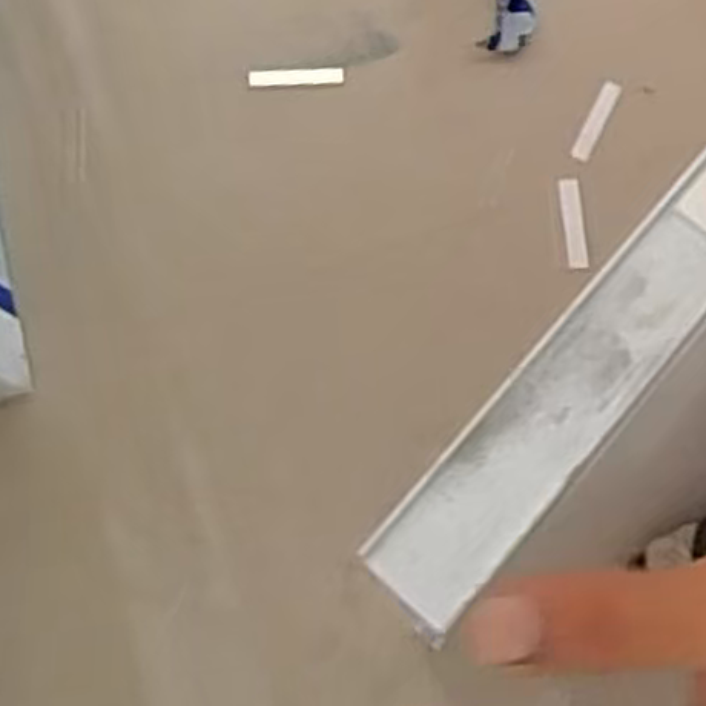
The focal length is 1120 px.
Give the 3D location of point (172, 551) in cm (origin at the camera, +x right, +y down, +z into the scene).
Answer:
(-18.0, 19.8, 119.5)

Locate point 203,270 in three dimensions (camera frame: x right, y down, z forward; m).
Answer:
(-0.165, -0.093, 1.264)

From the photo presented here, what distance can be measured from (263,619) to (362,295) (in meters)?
0.352

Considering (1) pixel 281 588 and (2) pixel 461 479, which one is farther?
(1) pixel 281 588

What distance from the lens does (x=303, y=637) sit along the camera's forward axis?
3.765 feet

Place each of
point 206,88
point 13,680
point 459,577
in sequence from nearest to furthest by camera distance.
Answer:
point 459,577
point 13,680
point 206,88

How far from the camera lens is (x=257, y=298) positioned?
1.267 metres

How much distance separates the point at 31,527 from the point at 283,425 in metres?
0.268

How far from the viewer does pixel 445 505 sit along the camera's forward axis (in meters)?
0.347

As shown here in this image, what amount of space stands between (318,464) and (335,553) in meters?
0.098

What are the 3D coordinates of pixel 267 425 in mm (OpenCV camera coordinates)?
(-89, 76, 1233)

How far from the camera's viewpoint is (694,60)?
1233 mm

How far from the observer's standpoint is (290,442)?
4.019ft

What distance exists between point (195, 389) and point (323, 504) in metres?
0.186

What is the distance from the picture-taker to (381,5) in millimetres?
1337

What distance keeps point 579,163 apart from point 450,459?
0.934m

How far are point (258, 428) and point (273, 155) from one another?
30.7 centimetres

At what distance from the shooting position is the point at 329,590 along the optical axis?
1.153 meters

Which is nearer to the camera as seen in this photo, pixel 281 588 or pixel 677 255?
pixel 677 255

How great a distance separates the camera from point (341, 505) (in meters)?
1.196

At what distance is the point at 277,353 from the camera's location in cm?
125.6

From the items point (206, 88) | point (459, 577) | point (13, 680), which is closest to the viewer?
point (459, 577)

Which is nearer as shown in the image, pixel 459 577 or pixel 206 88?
pixel 459 577
